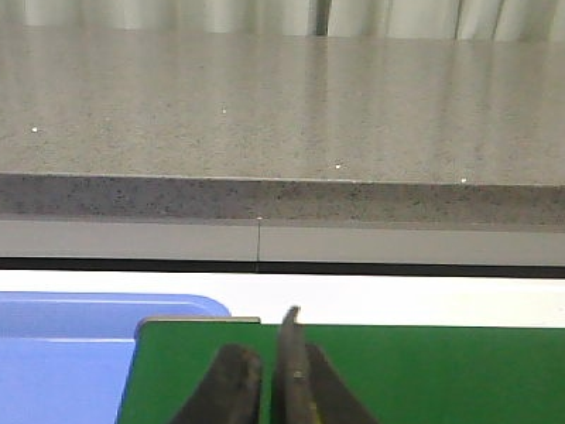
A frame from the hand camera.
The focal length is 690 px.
Measured point to point, the surface at column 485, row 147 and the surface at column 23, row 262 are 17.9 inches apart.
The z-distance from the camera to the surface at column 485, row 133 is 28.8 inches.
The surface at column 125, row 134 sits 27.1 inches from the camera.
Comparing the surface at column 156, row 310 and the surface at column 23, row 262, the smaller distance from the camera belongs to the surface at column 156, row 310.
Measured from the camera, the surface at column 434, row 214 is 24.1 inches away.
The camera is separated from the surface at column 485, row 147 by 27.1 inches.
In this image, the depth of the surface at column 444, row 314 is roughly 23.1 inches.
In the real scene, the surface at column 444, row 314 and the surface at column 125, row 134 are separated by 13.8 inches, point to point.
